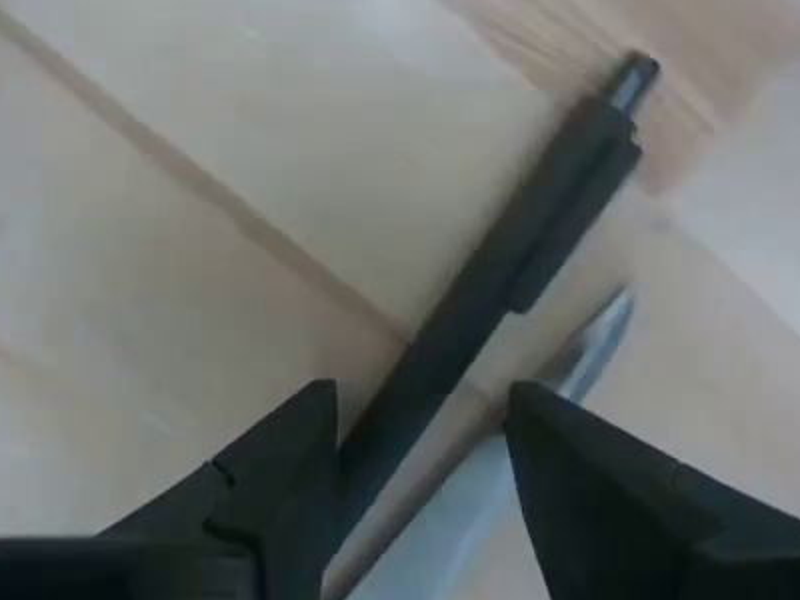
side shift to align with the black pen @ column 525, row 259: 1.7 cm to the right.
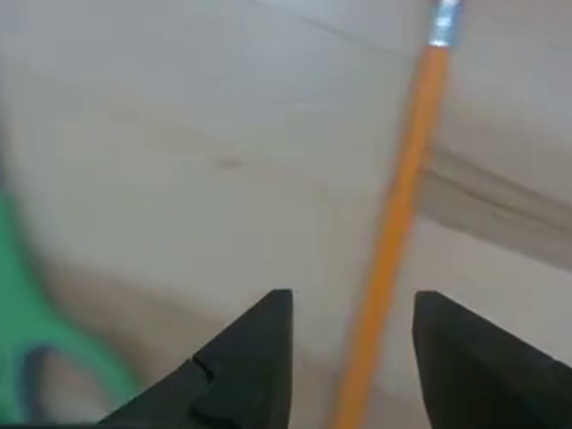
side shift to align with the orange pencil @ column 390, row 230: 1.7 cm to the right.
